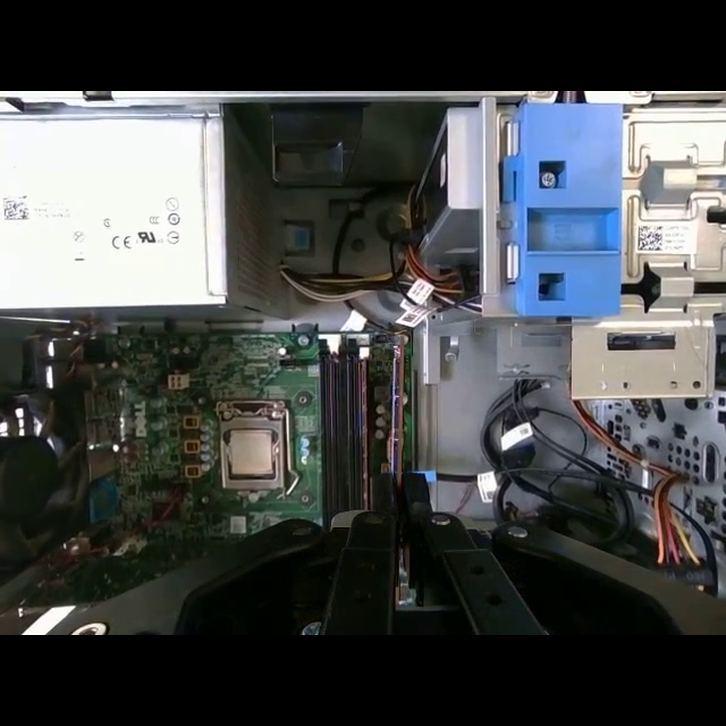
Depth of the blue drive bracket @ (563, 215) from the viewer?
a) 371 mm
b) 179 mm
b) 179 mm
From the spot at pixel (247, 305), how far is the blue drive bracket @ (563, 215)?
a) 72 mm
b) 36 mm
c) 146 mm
c) 146 mm
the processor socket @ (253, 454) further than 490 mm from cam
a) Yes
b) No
b) No
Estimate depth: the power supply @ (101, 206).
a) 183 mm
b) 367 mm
a) 183 mm
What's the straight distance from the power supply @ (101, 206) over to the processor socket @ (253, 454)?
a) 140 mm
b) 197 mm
b) 197 mm
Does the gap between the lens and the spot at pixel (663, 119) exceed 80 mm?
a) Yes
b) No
a) Yes
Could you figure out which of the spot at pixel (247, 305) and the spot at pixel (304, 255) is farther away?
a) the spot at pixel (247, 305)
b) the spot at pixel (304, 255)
b) the spot at pixel (304, 255)
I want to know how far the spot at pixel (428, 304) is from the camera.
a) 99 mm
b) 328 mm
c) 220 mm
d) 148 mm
b) 328 mm
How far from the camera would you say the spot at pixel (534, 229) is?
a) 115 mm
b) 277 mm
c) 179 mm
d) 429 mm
c) 179 mm
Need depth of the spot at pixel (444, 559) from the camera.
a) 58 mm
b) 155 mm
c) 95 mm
c) 95 mm
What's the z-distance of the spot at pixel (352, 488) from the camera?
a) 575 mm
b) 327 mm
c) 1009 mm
b) 327 mm
